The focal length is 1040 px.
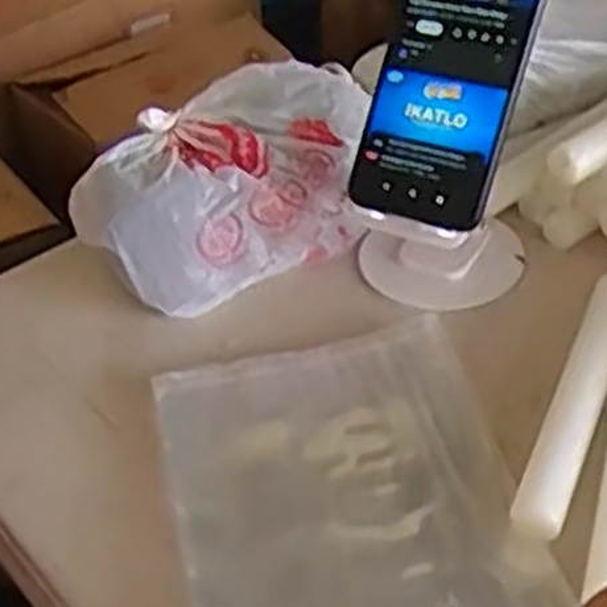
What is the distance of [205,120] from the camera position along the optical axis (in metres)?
0.634

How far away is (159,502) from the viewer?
0.489 meters

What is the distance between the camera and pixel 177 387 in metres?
0.534

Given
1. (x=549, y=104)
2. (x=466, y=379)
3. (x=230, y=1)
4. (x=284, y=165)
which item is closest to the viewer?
(x=466, y=379)

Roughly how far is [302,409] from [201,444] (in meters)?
0.053

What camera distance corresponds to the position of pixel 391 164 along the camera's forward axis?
22.08 inches

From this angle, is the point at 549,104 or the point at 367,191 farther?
the point at 549,104

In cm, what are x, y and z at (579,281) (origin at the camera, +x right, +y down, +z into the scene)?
(15.7, -1.2, 59.4)

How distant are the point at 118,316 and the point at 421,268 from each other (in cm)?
18.0

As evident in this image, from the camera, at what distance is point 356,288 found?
1.963 ft

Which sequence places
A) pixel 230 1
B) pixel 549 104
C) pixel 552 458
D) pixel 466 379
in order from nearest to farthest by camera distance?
pixel 552 458 → pixel 466 379 → pixel 549 104 → pixel 230 1

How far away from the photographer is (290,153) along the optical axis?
60.9 centimetres

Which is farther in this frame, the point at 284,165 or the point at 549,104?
the point at 549,104

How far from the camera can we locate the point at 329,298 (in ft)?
1.951

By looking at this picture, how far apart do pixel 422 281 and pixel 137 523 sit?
0.224 metres

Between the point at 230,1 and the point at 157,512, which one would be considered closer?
the point at 157,512

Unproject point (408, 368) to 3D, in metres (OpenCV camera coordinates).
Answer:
(0.054, 0.033, 0.535)

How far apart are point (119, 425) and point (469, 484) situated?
0.181 metres

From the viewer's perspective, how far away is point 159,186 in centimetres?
57.3

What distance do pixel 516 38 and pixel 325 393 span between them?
0.206 metres

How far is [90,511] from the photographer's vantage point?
502mm

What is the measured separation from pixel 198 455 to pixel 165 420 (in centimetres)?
3.3

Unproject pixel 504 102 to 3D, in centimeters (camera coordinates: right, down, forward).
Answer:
(10.3, -10.3, 53.5)
